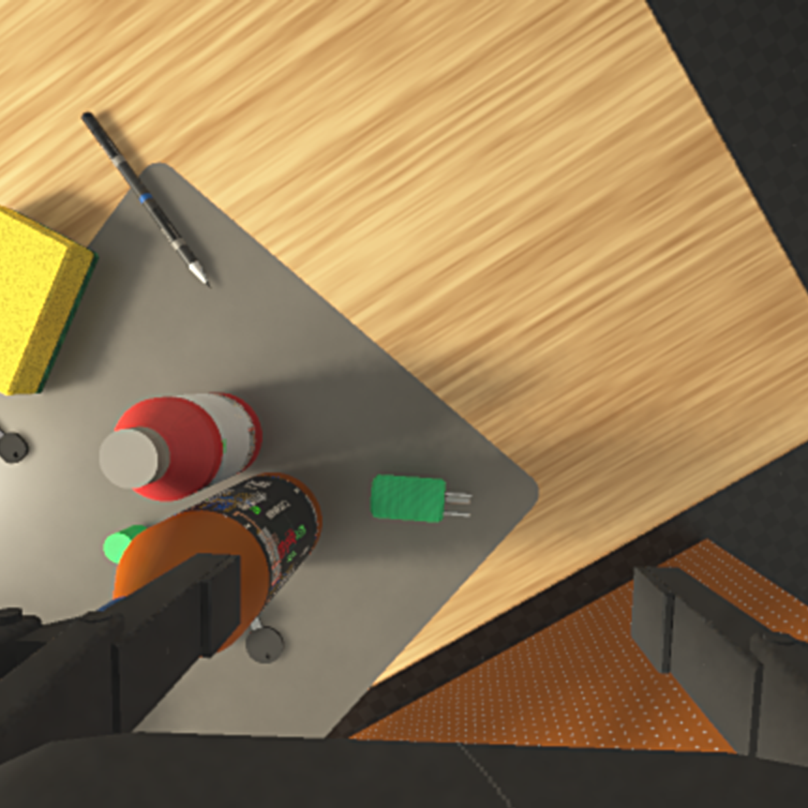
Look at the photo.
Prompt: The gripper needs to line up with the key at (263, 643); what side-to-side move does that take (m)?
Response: Left by 0.124 m

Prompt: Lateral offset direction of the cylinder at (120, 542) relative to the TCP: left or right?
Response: Left

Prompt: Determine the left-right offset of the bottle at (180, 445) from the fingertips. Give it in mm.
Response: Left by 136 mm

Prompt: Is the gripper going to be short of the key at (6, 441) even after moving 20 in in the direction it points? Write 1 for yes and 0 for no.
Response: 0

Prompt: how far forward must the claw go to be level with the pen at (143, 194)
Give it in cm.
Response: 26.9 cm

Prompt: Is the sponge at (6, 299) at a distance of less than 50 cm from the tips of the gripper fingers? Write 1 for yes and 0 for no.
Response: 1

